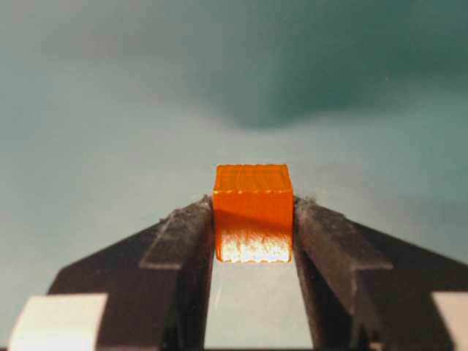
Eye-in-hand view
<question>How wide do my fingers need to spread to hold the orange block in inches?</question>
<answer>0.9 inches</answer>
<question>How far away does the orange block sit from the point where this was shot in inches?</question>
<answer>5.2 inches</answer>
